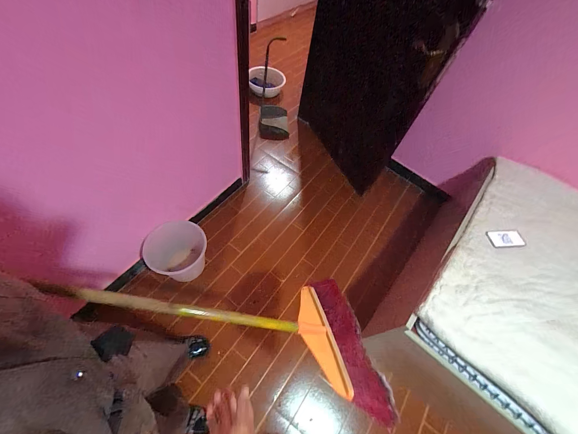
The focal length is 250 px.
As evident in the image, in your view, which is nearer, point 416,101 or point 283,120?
point 416,101

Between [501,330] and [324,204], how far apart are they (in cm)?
101.2

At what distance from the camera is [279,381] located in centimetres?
115.6

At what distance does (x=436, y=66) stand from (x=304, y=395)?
1500 mm

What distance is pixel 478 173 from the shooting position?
152.4 centimetres

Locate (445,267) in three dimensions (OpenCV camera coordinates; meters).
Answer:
(0.584, 0.187, 0.937)

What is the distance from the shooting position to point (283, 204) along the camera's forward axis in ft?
5.400

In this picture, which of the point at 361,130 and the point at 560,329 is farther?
the point at 361,130

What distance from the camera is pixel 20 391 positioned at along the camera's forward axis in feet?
0.519

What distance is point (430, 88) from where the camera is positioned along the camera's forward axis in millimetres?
1102

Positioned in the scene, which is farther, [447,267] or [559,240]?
[559,240]

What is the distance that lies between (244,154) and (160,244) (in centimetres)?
69.8

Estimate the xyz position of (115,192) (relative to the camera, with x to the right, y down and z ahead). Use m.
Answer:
(-0.715, -0.102, 1.034)

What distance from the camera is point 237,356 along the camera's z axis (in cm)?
113.4

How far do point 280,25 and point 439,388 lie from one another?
105.49 inches

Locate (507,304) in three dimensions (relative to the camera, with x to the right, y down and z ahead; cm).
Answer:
(77.0, 30.8, 88.5)

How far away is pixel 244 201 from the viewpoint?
1.632m

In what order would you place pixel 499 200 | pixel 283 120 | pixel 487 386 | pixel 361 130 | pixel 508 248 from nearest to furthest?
pixel 487 386
pixel 508 248
pixel 499 200
pixel 361 130
pixel 283 120

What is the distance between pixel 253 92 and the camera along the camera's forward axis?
1.997 meters

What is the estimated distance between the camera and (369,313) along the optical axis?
1287 mm

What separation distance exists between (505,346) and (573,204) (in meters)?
0.896

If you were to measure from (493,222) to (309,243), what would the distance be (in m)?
0.874

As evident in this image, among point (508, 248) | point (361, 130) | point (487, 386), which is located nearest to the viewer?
point (487, 386)
